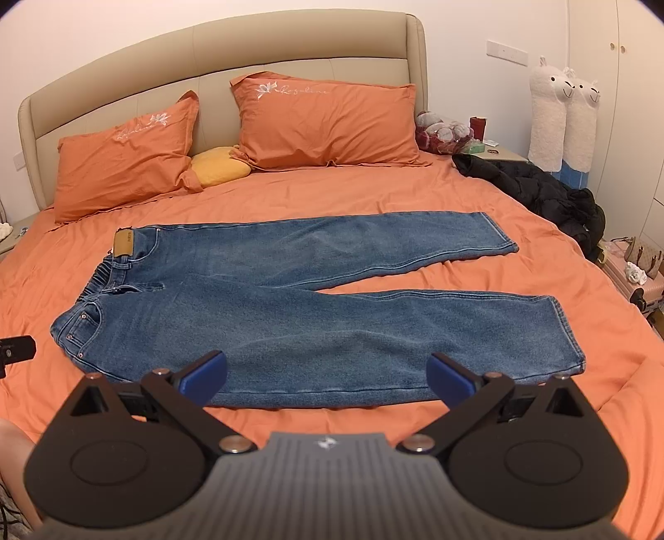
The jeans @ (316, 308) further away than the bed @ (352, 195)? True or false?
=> false
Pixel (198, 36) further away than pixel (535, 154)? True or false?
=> false
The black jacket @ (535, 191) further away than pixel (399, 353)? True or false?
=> true
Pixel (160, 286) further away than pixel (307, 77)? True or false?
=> false
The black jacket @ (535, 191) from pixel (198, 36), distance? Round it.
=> approximately 137 cm
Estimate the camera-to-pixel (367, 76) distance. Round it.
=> approximately 103 cm
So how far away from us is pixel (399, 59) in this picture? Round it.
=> approximately 103 cm
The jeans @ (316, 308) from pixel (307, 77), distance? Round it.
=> approximately 99 cm
